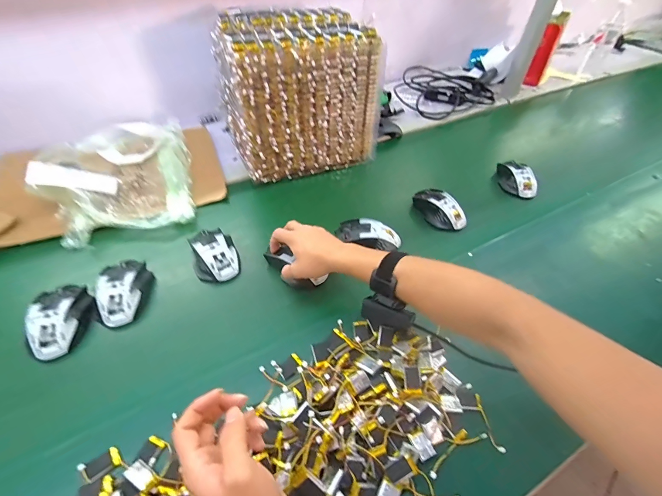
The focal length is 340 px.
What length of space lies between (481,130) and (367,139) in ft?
1.739

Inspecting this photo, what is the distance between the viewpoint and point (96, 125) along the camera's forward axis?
0.868 meters

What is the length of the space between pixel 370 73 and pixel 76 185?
0.600m

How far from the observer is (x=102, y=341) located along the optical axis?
51.5cm

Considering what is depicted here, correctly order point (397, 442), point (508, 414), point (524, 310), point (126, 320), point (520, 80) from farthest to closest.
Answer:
point (520, 80) > point (126, 320) > point (508, 414) > point (397, 442) > point (524, 310)

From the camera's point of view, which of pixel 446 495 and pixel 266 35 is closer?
pixel 446 495

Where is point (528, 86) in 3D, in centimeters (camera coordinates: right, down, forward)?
(67.8, -55.6, 117.5)

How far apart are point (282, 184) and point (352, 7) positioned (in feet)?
1.890

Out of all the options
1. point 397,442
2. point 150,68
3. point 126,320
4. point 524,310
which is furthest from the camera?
point 150,68

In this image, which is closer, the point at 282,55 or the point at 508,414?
the point at 508,414

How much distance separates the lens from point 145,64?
0.844 meters

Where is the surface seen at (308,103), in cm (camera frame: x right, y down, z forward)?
(-4.3, -28.3, 67.1)

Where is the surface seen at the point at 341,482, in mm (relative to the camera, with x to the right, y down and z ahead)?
(11, 249, 363)

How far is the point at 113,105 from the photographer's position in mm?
861

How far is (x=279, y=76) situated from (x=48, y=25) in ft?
1.803

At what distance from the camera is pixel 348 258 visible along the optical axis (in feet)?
1.537

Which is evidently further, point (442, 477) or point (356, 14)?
point (356, 14)

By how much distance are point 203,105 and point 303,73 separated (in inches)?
17.80

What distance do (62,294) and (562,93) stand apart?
1.669 meters

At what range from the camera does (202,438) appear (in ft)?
1.016

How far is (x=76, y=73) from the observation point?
796mm

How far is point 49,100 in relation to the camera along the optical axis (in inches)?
31.32

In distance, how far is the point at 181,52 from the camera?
0.876 meters
